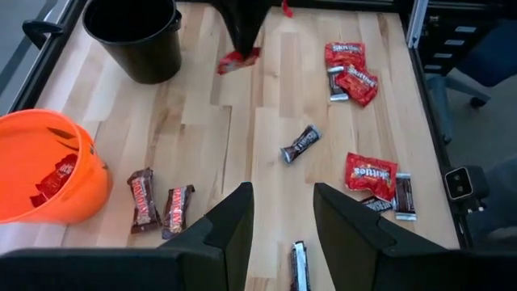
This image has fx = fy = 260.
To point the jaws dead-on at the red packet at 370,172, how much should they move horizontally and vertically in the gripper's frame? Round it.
16 cm right, then 12 cm down.

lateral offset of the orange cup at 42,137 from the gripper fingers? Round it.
33 cm left.

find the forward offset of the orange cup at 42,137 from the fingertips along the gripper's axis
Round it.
26 cm.

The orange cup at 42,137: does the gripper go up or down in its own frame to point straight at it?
Down.

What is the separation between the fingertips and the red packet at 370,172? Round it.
35 cm.

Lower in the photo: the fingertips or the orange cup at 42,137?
The fingertips.

